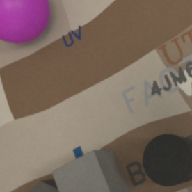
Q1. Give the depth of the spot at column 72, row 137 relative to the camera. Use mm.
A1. 222 millimeters

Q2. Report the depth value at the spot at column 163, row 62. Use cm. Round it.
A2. 20 centimeters

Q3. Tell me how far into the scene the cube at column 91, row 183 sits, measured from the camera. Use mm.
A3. 180 millimeters

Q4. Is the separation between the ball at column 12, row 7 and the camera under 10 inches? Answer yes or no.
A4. yes

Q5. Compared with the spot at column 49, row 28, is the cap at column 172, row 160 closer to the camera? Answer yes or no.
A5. yes

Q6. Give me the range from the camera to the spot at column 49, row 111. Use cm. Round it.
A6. 23 centimeters

